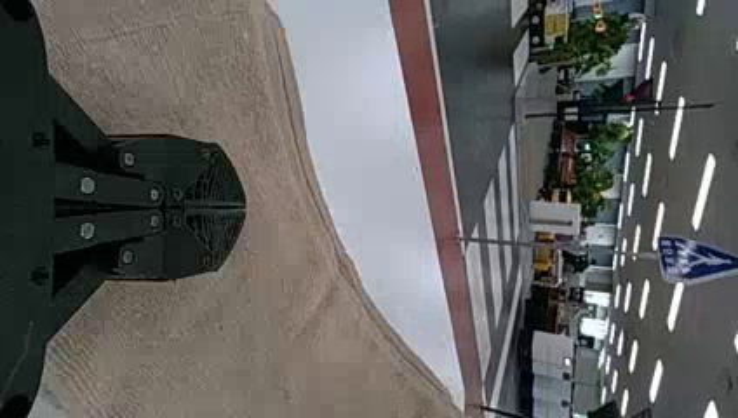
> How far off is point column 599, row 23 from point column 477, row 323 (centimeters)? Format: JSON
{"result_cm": 697.9}
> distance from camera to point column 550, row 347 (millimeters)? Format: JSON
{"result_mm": 7755}
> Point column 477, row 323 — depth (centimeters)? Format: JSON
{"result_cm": 461.5}
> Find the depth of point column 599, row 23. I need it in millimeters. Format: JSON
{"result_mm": 7716}
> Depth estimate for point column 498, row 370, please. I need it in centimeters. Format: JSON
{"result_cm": 616.5}
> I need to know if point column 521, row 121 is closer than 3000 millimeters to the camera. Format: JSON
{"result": false}
